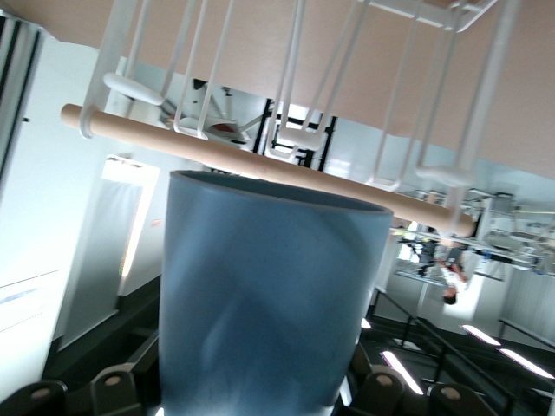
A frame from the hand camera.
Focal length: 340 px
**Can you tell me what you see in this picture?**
A blue cup-like object is close to the camera by my gripper, next to a wooden rod with white hooks around it, and an upside-down-looking room with a person is in the background.

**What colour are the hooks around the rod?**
The hooks are white.

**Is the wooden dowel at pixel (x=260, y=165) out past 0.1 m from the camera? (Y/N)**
Y

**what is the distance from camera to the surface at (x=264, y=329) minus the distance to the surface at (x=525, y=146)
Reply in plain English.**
Estimated -0.41 m.

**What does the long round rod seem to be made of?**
Wood.

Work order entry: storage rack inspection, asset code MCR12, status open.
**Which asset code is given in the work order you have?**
MCR12.

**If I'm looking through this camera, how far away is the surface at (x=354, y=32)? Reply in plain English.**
Looks like 0.30 m.

